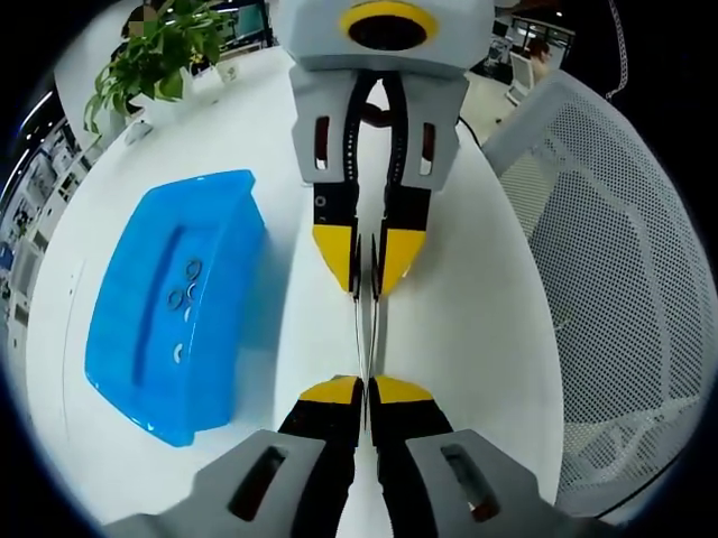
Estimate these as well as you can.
From the viewpoint of this photo, the surface at x=401, y=99 is 9.1cm away.
The distance from the camera to the tweezers seen at x=374, y=327 comes out to 14.2cm.
From where the picture was taken, the surface at x=416, y=81 is about 8.1cm away.
The distance of the tweezers seen at x=374, y=327 from the surface at x=416, y=81 is about 13.7cm.
The camera sees the surface at x=303, y=198 at a depth of 19.3cm.
The range from the camera to the surface at x=500, y=111 is 186.6cm.
